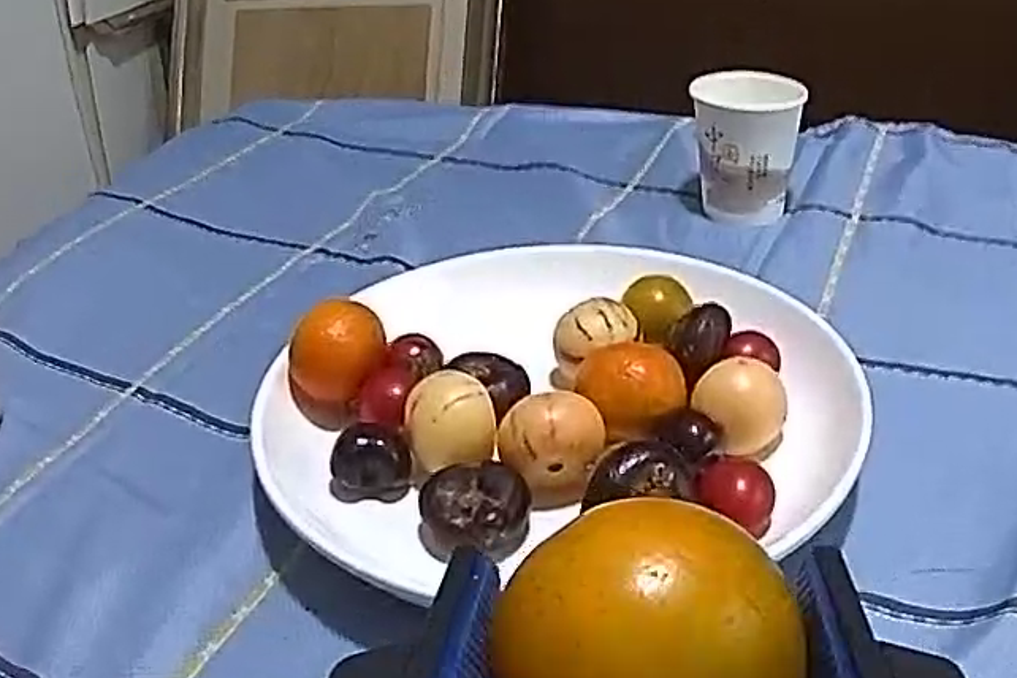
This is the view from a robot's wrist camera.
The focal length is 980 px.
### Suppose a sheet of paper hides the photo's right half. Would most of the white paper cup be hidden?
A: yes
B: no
A

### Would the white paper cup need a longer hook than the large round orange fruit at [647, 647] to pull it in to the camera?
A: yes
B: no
A

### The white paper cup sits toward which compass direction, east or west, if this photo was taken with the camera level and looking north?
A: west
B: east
B

